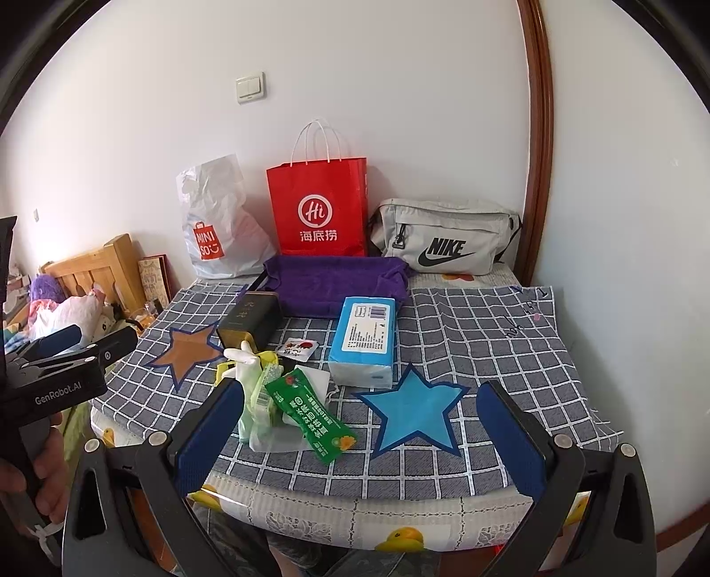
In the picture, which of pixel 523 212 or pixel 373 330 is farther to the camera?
pixel 523 212

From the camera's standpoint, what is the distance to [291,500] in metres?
0.250

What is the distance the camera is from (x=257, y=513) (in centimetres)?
23.3

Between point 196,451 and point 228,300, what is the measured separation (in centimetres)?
60.1

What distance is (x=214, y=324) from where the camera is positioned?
0.528 meters

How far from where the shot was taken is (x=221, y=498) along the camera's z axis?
0.791 ft

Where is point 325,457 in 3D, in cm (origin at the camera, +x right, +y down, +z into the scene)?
(-4.2, 18.5, 28.5)

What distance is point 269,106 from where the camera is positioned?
0.581 metres

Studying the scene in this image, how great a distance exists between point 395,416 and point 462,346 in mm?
177

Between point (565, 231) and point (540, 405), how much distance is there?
47.8 centimetres

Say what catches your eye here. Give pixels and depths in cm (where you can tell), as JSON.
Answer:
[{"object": "blue tissue pack", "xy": [366, 337], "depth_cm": 40.2}, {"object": "folded purple towel", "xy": [333, 281], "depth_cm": 64.5}, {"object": "green packet", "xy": [310, 411], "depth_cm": 31.6}, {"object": "dark tin", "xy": [250, 320], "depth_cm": 43.8}, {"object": "blue star", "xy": [413, 412], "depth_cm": 34.5}, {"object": "white glove", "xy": [242, 359]}]

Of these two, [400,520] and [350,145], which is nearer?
[400,520]

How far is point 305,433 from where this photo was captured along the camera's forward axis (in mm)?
296

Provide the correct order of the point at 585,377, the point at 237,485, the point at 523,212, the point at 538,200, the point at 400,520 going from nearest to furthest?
the point at 400,520
the point at 237,485
the point at 585,377
the point at 538,200
the point at 523,212

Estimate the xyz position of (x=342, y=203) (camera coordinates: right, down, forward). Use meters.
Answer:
(-0.043, -0.232, 0.615)

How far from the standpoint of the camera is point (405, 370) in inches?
16.51

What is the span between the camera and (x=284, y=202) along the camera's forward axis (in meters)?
0.626

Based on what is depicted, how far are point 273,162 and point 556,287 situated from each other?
85.8 centimetres
